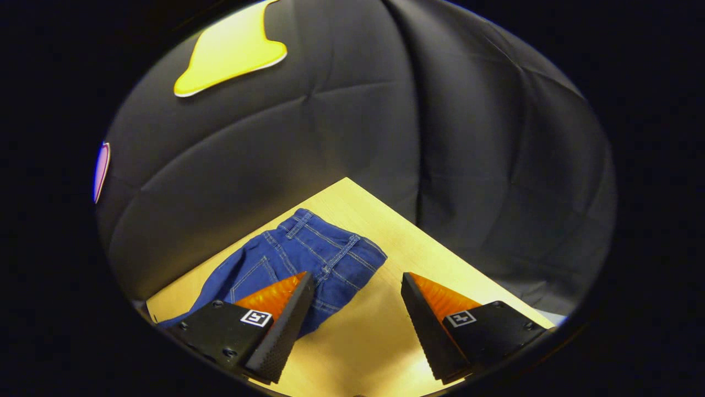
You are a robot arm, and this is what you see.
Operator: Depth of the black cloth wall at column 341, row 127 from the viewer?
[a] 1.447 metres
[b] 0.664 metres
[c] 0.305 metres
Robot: c
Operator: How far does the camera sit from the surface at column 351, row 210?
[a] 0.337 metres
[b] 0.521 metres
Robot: a
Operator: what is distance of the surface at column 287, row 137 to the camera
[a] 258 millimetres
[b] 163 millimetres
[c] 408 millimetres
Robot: a
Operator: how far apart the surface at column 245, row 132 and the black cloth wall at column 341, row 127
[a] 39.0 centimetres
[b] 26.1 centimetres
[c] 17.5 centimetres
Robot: c
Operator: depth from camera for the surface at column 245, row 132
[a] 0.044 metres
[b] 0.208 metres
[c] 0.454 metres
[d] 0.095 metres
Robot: b
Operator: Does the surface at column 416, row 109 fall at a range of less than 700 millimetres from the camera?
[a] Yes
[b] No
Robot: a
